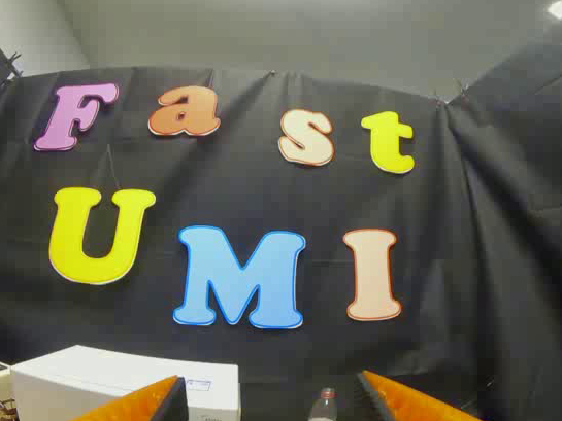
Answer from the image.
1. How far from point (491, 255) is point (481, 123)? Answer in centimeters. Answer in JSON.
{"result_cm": 53.6}
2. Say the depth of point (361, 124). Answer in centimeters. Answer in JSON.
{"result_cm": 110.6}
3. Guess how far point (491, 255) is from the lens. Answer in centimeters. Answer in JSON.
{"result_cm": 85.8}
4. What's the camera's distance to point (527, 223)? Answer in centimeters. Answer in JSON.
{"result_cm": 77.6}
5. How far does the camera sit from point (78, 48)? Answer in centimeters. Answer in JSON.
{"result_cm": 202.0}
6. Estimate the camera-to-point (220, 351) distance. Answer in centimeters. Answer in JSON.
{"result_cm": 76.9}
